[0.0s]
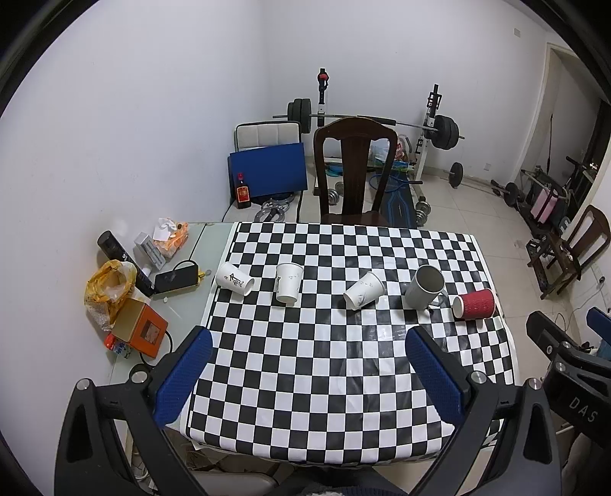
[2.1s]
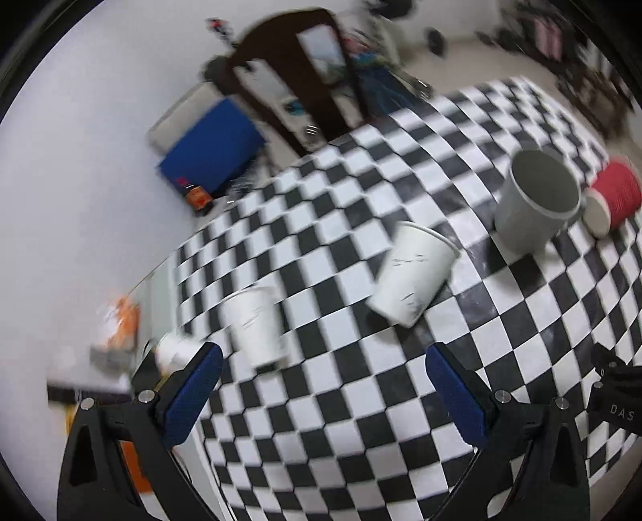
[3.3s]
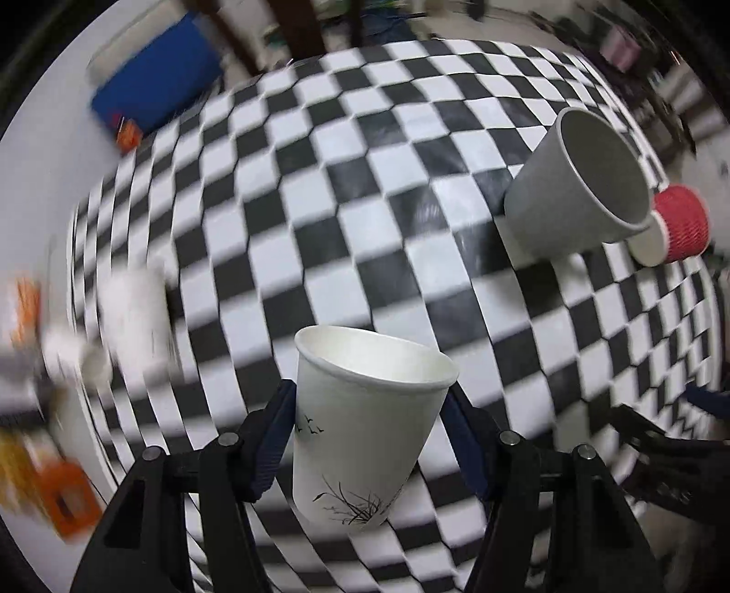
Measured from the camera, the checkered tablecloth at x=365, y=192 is 20cm away.
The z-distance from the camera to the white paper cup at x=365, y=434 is 8cm.
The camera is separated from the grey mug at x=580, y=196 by 11cm.
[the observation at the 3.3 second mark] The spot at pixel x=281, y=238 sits 20cm from the camera.
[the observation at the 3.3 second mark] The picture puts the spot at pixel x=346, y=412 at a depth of 8cm.
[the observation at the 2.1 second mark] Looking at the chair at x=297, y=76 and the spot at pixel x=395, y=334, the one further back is the chair at x=297, y=76.
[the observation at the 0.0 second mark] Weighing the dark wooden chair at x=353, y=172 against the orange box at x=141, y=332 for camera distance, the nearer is the orange box.
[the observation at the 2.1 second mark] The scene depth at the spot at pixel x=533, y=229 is 17cm.
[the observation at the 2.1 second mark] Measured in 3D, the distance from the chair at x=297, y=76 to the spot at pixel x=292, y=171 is 49cm.
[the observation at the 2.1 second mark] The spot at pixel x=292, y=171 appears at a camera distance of 39cm.
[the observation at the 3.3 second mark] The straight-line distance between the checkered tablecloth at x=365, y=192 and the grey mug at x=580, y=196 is 15cm.
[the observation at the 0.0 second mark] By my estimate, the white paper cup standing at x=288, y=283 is 56cm from the camera.
